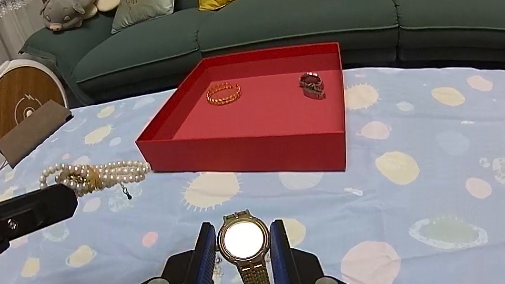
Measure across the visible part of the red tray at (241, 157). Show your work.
Real size ~ 25.2 cm
Edges: (161, 108), (344, 107)
Apparent size = sqrt((344 - 161)**2 + (108 - 107)**2) = 183 px
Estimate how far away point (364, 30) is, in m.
0.82
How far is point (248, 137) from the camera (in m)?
0.29
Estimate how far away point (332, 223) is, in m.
0.24
